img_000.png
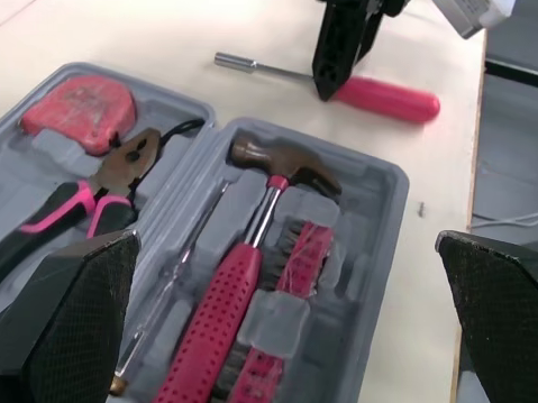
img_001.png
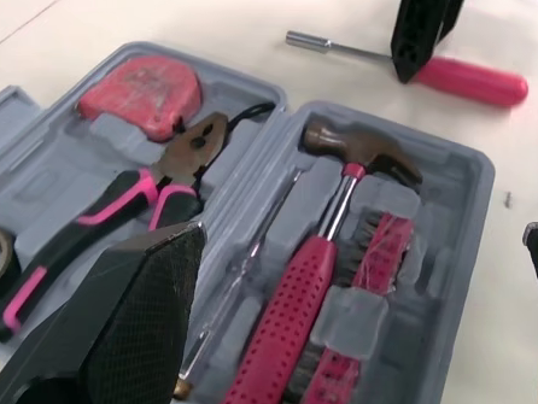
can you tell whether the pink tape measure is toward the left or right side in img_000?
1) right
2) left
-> 2)
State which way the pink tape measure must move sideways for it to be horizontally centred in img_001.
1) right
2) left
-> 1)
